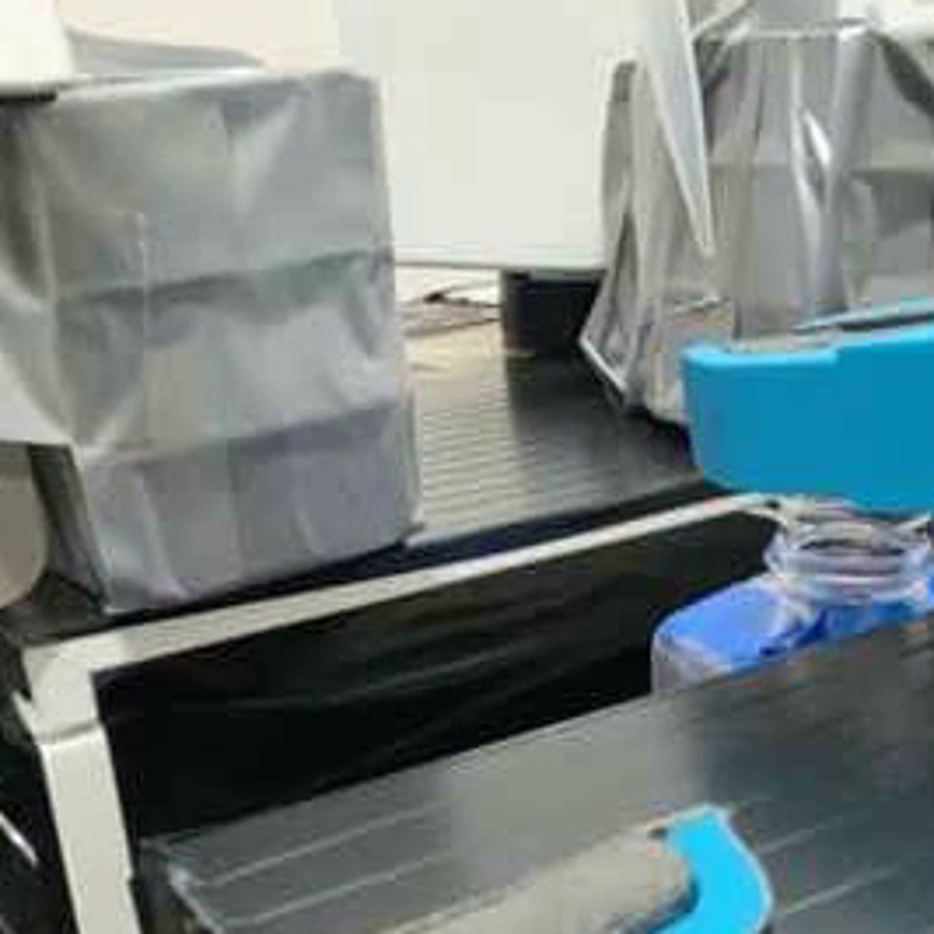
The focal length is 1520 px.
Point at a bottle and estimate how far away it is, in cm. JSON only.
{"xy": [851, 568], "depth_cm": 33.5}
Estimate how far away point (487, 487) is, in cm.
44.4
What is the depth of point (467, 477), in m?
0.459
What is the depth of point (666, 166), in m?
0.453
